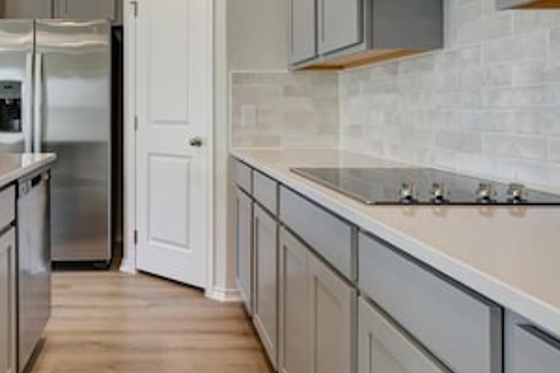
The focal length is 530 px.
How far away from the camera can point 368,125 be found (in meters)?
2.82

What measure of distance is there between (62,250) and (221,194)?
1335 mm

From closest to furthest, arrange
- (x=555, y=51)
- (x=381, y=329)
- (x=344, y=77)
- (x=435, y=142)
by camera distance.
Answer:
(x=381, y=329) < (x=555, y=51) < (x=435, y=142) < (x=344, y=77)

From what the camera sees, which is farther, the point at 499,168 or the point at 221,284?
the point at 221,284

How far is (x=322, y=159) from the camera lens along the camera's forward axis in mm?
2571

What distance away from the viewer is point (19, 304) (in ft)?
6.22

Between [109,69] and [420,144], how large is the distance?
2.30 metres

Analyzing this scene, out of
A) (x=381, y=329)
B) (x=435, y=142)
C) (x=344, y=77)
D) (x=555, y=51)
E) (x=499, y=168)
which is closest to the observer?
(x=381, y=329)

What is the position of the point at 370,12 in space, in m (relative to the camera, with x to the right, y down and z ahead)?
(0.32, -0.64, 2.01)

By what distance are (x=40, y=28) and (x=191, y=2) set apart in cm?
121

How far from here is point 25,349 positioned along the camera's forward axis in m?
1.99

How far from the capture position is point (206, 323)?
2.89 meters

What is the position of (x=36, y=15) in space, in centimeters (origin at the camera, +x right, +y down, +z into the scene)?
(-199, -140, 396)

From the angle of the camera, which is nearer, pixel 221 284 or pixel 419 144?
pixel 419 144

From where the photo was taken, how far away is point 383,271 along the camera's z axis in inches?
46.6

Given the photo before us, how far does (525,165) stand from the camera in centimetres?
169

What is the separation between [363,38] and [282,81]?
47.2 inches

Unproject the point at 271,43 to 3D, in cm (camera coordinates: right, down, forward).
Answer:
(-6, -86, 318)

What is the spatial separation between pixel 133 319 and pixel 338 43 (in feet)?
5.74

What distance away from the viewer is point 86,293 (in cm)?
319

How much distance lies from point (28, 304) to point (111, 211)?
180cm

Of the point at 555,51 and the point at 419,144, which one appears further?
the point at 419,144

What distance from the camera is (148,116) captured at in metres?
3.46
